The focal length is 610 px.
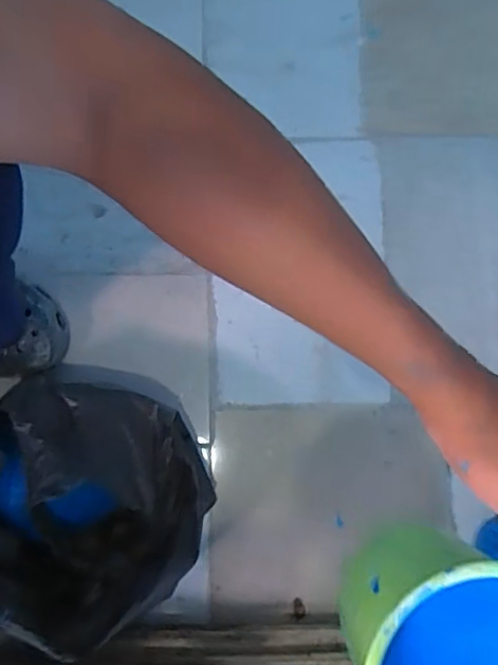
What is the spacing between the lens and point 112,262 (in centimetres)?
64.4

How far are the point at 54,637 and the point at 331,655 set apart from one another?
254 millimetres

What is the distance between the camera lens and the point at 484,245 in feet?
2.225

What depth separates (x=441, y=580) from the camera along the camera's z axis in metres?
0.326

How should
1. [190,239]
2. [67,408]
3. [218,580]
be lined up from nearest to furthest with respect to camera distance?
1. [190,239]
2. [67,408]
3. [218,580]

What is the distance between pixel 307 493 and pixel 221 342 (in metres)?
0.180

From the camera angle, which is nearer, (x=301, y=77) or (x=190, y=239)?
(x=190, y=239)

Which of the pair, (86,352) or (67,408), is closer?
(67,408)

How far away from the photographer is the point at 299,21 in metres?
0.658

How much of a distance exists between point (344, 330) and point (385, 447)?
13.88 inches

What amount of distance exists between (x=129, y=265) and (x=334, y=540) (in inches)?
14.01

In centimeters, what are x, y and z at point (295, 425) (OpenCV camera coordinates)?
(4.8, 9.6, 65.1)

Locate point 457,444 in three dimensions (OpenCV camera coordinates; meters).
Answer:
(0.110, 0.058, 0.334)

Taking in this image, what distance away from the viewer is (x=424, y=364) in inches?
12.68

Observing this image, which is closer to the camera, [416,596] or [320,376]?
[416,596]

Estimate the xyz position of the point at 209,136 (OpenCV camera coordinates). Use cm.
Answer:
(-1.8, -8.8, 26.5)

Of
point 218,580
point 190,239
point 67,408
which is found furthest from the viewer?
point 218,580

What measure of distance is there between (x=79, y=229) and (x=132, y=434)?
9.22 inches

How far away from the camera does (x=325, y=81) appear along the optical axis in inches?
26.22

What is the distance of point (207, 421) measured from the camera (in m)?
0.648

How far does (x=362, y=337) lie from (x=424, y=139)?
427 mm

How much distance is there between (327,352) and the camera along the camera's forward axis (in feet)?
2.165

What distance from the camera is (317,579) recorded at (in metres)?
0.640
